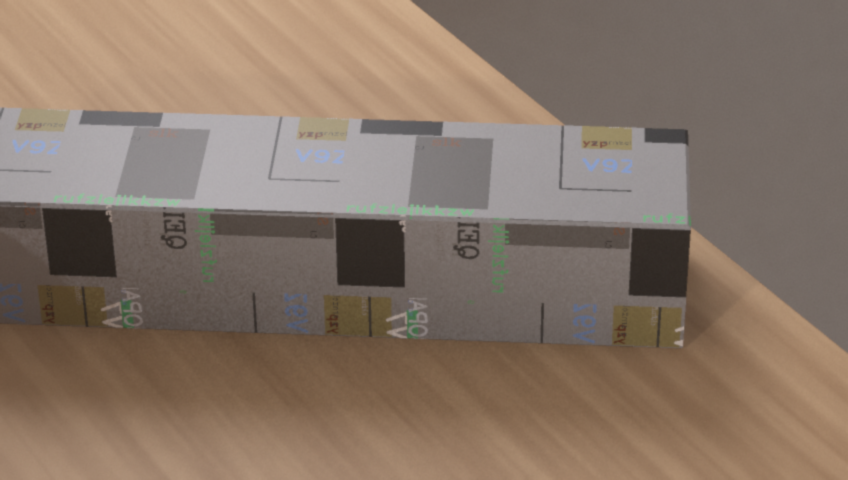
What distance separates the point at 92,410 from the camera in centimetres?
58.9

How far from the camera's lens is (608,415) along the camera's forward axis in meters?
0.586

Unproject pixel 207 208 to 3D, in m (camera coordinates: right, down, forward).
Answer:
(-0.050, -0.007, 0.589)

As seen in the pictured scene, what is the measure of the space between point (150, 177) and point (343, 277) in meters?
0.051

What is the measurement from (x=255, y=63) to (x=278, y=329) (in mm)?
119

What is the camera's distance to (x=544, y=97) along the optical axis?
216.9 centimetres

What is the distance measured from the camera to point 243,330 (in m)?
0.609

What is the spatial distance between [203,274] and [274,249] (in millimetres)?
19

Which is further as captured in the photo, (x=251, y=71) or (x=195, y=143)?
(x=251, y=71)

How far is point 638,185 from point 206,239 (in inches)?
3.97

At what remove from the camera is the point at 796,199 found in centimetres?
205.1

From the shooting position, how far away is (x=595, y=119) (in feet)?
7.029

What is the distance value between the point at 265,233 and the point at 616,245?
81 mm

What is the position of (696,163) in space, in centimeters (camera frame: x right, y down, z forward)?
(22.2, -6.2, 209.1)

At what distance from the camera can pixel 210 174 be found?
0.600m

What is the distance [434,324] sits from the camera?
0.604 metres

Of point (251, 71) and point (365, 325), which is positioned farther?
point (251, 71)

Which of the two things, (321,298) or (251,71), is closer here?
(321,298)

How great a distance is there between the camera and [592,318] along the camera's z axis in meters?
0.600

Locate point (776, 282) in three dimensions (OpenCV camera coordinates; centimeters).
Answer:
(27.0, 3.2, 196.5)

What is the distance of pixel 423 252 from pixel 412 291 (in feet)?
0.039
